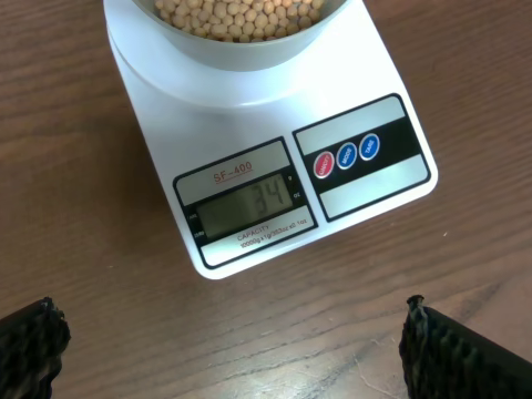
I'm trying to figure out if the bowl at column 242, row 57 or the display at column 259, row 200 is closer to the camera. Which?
The bowl.
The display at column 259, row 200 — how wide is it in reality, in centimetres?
Approx. 2.0 cm.
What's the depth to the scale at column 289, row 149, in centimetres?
Approx. 20.6 cm.
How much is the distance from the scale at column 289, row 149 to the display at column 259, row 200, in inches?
Approx. 1.3 in.
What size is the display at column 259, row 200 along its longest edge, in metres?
Approx. 0.051 m.
